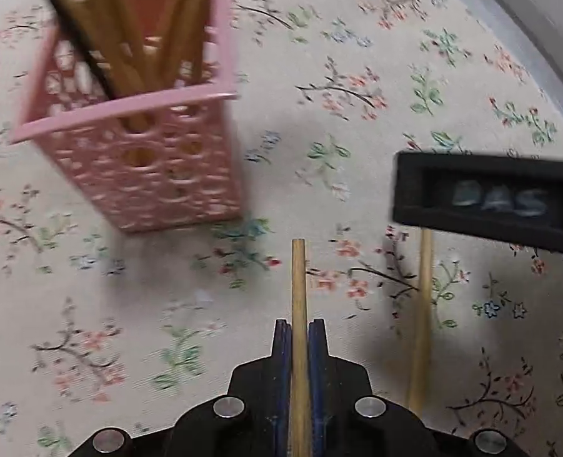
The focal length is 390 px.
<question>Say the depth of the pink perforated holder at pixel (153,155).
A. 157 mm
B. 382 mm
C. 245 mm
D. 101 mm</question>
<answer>A. 157 mm</answer>
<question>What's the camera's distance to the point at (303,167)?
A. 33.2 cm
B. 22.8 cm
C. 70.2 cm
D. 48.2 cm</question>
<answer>B. 22.8 cm</answer>
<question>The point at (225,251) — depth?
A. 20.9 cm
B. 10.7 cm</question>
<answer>A. 20.9 cm</answer>
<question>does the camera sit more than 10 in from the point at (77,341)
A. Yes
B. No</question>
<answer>B. No</answer>
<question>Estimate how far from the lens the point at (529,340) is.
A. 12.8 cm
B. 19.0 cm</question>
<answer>B. 19.0 cm</answer>
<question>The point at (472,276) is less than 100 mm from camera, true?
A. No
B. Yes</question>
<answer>A. No</answer>
